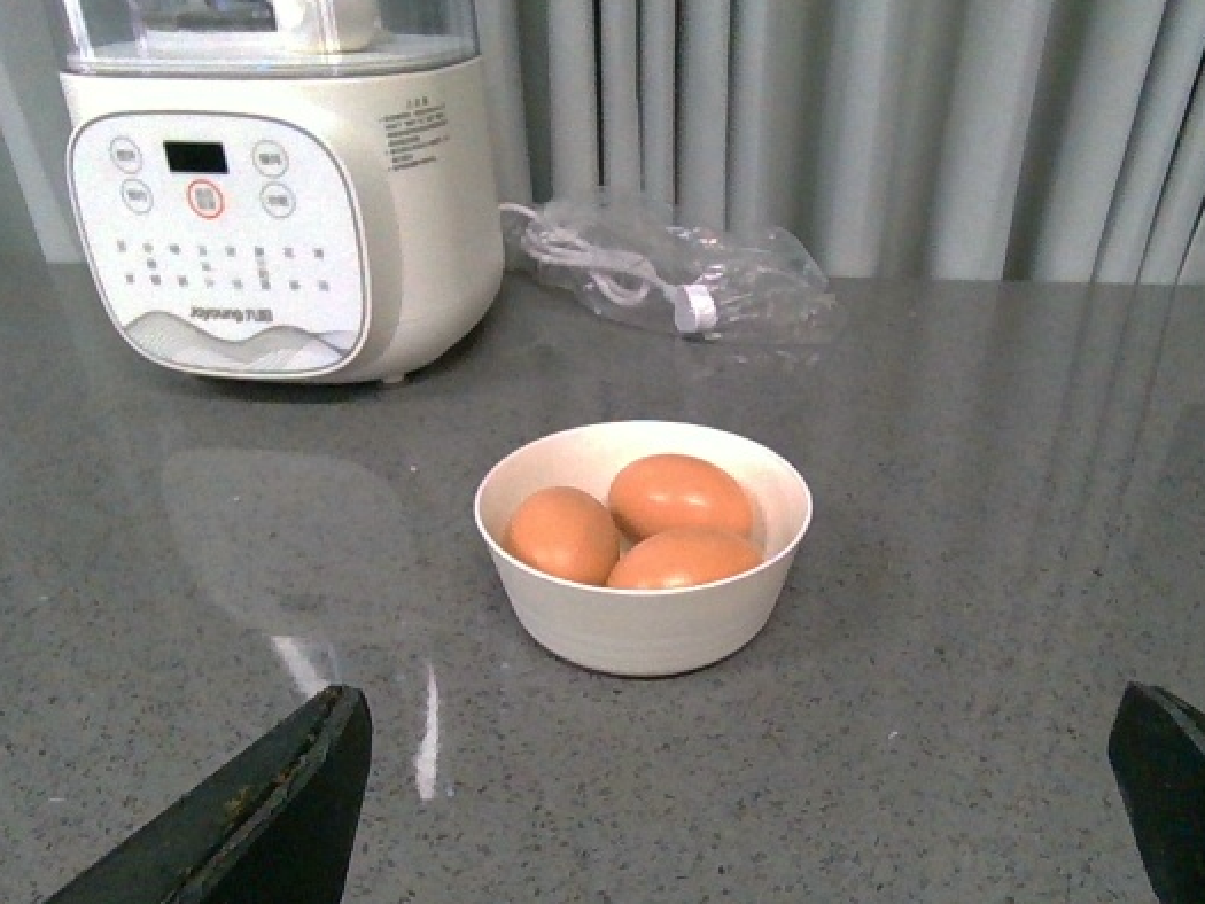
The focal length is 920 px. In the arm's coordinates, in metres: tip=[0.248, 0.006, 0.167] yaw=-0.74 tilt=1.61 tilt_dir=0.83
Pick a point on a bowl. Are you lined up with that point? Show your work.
Bowl: pixel (613, 632)
Spot straight below the gripper: below the image
Error right in the image ≈ -0.022 m
Error up in the image ≈ 0.162 m
Image right, in the arm's axes = (cos(yaw), sin(yaw)) = (cos(-0.74), sin(-0.74)) = (0.738, -0.674)
Image up, in the arm's axes = (-sin(yaw), cos(yaw)) = (0.674, 0.738)
Move = error right × image right + error up × image up = -0.022 × (0.738, -0.674) + 0.162 × (0.674, 0.738) = (0.093, 0.134) m
Goal = tip + move = (0.248, 0.006) + (0.093, 0.134) = (0.341, 0.140) m
Length of the move = √(0.093² + 0.134²) = 0.163 m
Lined up (within 0.02 m)? 0.163 ≥ 0.02, so no
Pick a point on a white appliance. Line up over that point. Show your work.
White appliance: pixel (283, 175)
Spot straight below the gripper: below the image
Error right in the image ≈ -0.183 m
Error up in the image ≈ 0.372 m
Image right, in the arm's axes = (cos(yaw), sin(yaw)) = (cos(-0.74), sin(-0.74)) = (0.738, -0.674)
Image up, in the arm's axes = (-sin(yaw), cos(yaw)) = (0.674, 0.738)
Move = error right × image right + error up × image up = -0.183 × (0.738, -0.674) + 0.372 × (0.674, 0.738) = (0.116, 0.398) m
Goal = tip + move = (0.248, 0.006) + (0.116, 0.398) = (0.364, 0.404) m
Length of the move = √(0.116² + 0.398²) = 0.415 m
Lined up before the move (within 0.02 m)? 0.415 ≥ 0.02, so no
